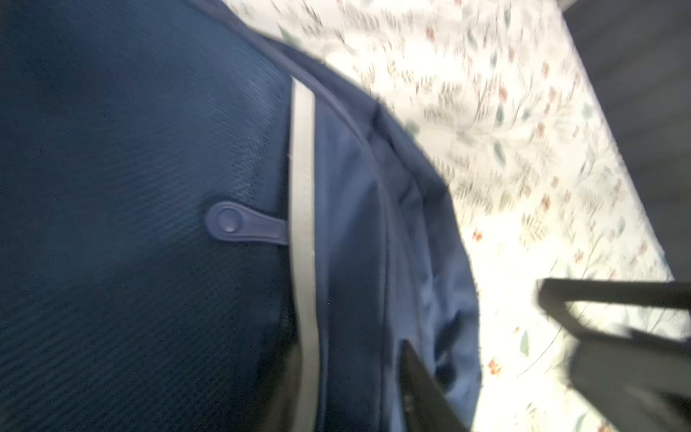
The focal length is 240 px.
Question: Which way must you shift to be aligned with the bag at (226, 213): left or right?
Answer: The answer is left.

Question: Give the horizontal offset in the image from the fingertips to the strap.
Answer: Looks like 0.7 inches to the left.

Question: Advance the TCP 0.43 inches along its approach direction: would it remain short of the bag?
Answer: yes

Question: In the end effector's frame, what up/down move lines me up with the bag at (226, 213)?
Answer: It's 1.9 inches up in the gripper's frame.

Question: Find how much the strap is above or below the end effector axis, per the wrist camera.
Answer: Target offset 2.1 inches up.

